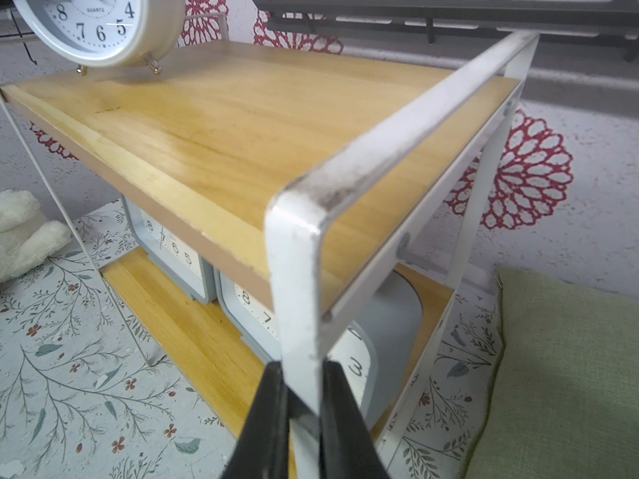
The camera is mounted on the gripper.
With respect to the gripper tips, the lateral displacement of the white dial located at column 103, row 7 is 0.116 m to the left.
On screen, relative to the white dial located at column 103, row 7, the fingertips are lower.
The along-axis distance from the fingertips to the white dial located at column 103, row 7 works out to 0.141 m.
